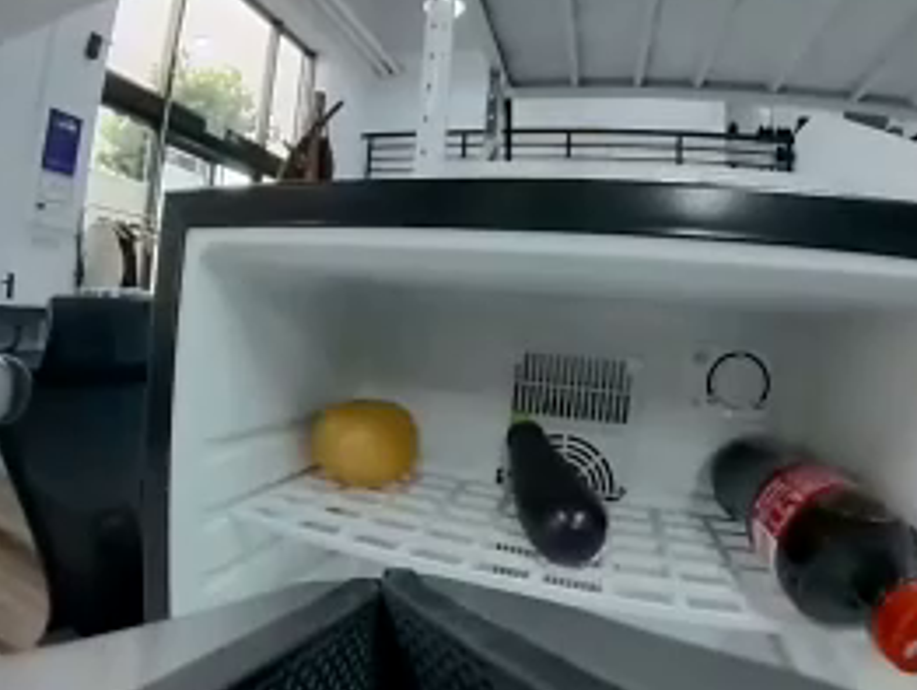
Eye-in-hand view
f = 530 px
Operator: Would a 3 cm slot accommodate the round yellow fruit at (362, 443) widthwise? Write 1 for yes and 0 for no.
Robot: 0
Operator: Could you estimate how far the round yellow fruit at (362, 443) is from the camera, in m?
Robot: The round yellow fruit at (362, 443) is at a depth of 0.329 m.
